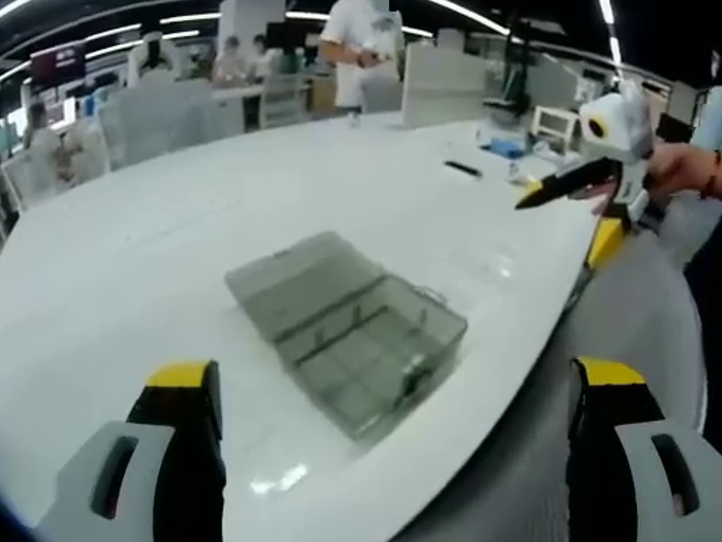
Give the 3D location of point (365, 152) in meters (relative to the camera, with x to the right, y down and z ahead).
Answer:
(0.009, -0.361, 0.889)

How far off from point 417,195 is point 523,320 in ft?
1.241

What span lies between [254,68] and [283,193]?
3.272m

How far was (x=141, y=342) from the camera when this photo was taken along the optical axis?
1.003 ft

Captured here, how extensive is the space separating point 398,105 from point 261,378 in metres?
1.638

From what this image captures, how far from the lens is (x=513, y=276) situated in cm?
43.0

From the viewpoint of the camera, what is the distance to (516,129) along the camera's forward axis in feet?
4.391

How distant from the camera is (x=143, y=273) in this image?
1.326 feet

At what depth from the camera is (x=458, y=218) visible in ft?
1.868

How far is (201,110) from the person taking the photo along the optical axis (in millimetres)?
1057

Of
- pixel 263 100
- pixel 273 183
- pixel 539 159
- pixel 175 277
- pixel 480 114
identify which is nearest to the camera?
pixel 175 277

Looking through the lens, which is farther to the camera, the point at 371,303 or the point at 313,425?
the point at 371,303

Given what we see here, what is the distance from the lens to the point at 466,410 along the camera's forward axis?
0.269 meters

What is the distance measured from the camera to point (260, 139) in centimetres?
101.2

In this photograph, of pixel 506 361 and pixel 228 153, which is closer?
pixel 506 361

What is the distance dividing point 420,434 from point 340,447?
0.072m

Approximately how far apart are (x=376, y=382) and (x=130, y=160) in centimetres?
120.2

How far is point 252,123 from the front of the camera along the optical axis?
270.5 cm

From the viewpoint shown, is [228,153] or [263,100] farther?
[263,100]

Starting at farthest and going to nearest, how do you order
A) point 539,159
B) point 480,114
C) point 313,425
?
point 480,114 → point 539,159 → point 313,425

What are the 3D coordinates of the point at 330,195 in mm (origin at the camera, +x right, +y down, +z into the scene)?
(-65, -158, 632)

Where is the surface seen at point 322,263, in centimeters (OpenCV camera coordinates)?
(-5.1, -1.0, 40.2)

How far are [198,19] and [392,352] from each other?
5.765 metres
